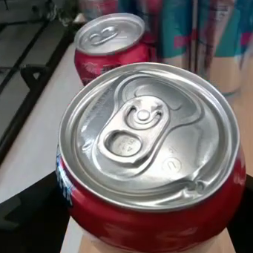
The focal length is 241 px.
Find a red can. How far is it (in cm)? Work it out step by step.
Pixel: (150, 157)
Edges: (58, 140), (244, 179)
Span in the image = √((244 - 58)² + (179 - 140)²) = 190 px
Physical span ≈ 6.0 cm
Depth = focal length × physical span / span in the image = 241 × 6.0 / 190 = 7.6 cm
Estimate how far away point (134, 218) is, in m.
0.07
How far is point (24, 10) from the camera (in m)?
3.10
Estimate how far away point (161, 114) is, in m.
0.08
